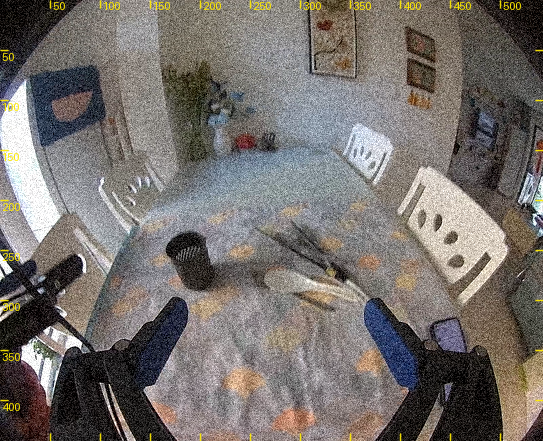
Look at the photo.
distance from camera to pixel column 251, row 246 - 17.9 inches
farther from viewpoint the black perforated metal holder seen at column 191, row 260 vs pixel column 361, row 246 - pixel column 361, row 246
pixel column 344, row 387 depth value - 8.9 inches
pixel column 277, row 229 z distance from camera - 19.5 inches
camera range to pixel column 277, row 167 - 32.1 inches
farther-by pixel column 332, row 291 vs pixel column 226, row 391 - 4.4 inches
